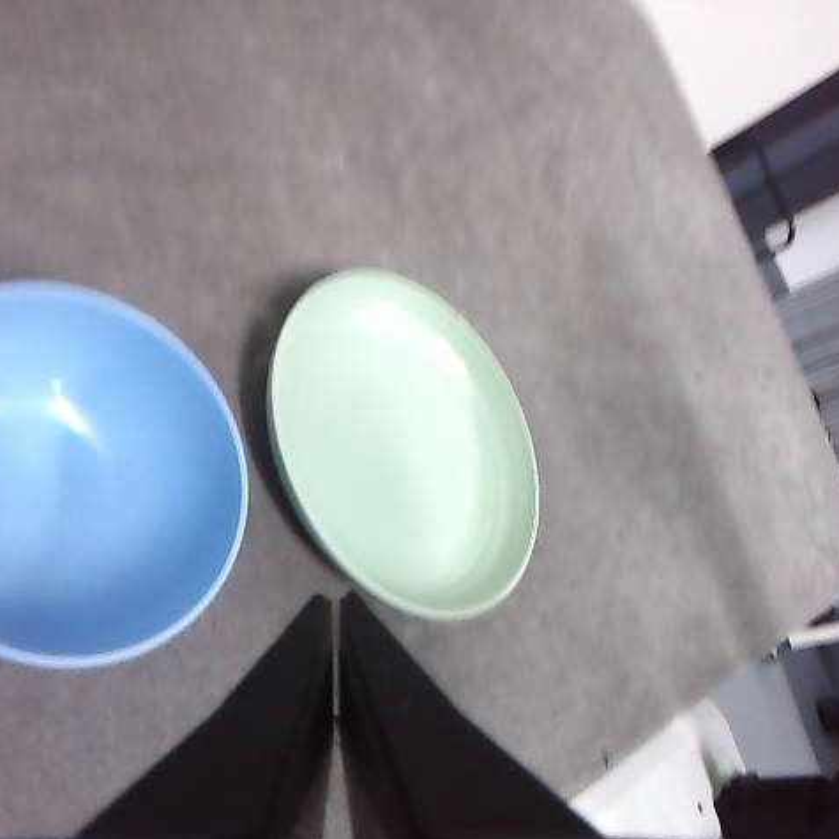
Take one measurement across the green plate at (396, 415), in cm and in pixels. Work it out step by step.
Actual size ≈ 19.8 cm
Edges: (321, 281), (485, 608)
Size in the image = √((485 − 321)² + (608 − 281)²) = 366 px
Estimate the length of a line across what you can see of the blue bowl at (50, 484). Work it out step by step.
Actual size ≈ 13.9 cm
Edges: (49, 281), (49, 666)
Size in the image = 666 − 281 = 385 px
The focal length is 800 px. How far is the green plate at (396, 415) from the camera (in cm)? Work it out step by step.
Depth = focal length × actual size ÷ size in the image = 800 × 19.8 ÷ 366 = 43.3 cm
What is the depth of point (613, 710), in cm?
51.2
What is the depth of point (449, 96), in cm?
64.4
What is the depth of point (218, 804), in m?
0.071
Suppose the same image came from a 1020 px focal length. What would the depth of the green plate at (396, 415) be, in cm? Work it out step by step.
Depth = focal length × actual size ÷ size in the image = 1020 × 19.8 ÷ 366 = 55.2 cm
